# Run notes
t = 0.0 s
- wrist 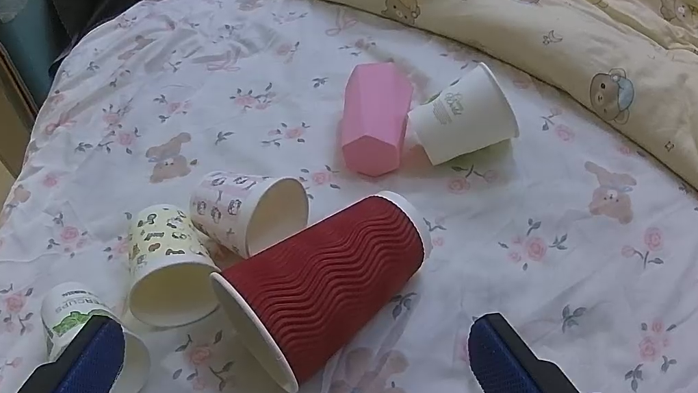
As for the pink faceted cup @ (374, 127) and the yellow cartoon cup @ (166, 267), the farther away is the pink faceted cup.
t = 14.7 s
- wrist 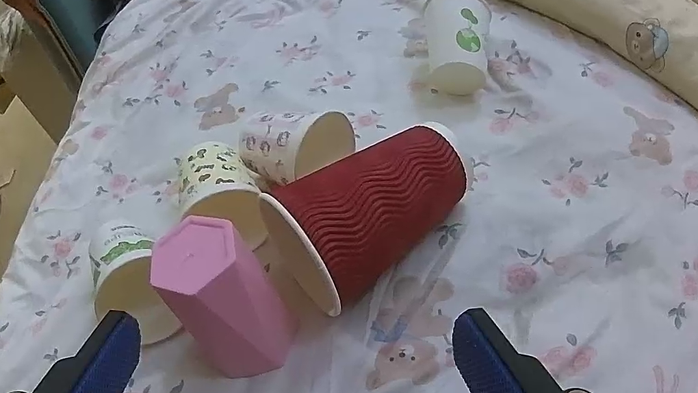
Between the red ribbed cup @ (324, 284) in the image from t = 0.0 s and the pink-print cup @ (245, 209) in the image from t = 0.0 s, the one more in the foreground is the red ribbed cup.
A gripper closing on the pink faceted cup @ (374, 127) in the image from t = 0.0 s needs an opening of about 5.9 centimetres.
